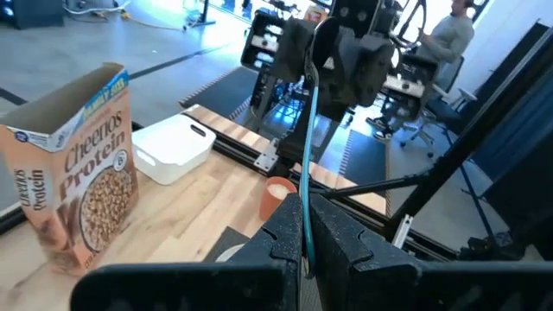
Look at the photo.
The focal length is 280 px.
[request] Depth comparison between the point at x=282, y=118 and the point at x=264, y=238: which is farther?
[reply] the point at x=282, y=118
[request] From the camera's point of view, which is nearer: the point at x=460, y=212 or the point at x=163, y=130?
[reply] the point at x=163, y=130
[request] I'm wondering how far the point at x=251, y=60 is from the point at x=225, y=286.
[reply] 11.5 in
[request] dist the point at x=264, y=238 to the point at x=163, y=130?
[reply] 29.2 in
